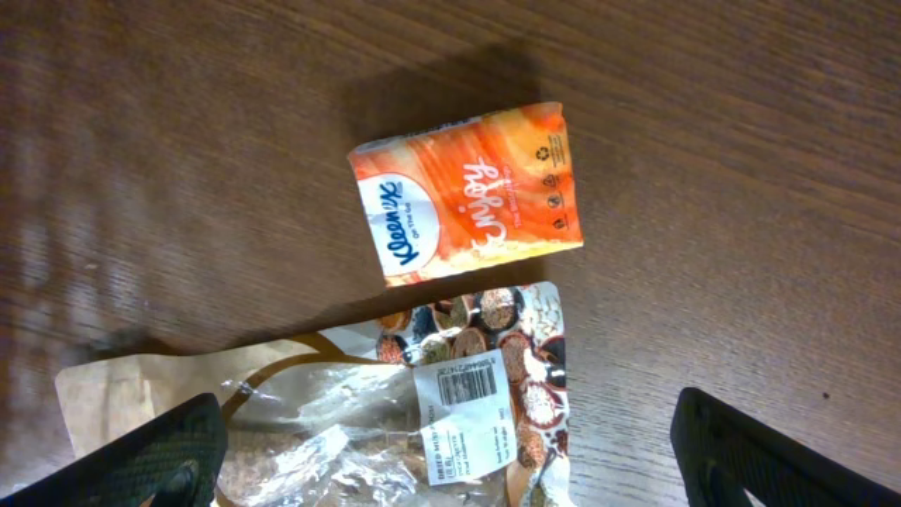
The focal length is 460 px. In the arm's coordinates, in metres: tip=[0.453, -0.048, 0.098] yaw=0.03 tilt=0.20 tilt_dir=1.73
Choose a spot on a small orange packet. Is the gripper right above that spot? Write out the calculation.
Small orange packet: pixel (468, 185)
Spot straight below the gripper: (456, 272)
Error right in the image ≈ 0.004 m
Error up in the image ≈ 0.040 m
Image right, in the arm's axes = (cos(yaw), sin(yaw)) = (cos(0.03), sin(0.03)) = (1.000, 0.030)
Image up, in the arm's axes = (-sin(yaw), cos(yaw)) = (-0.030, 1.000)
Move = error right × image right + error up × image up = 0.004 × (1.000, 0.030) + 0.040 × (-0.030, 1.000) = (0.003, 0.040) m
Goal = tip + move = (0.453, -0.048) + (0.003, 0.040) = (0.456, -0.008) m
Distance to move = √(0.003² + 0.040²) = 0.040 m
Lined up (within 0.02 m)? 0.040 ≥ 0.02, so no
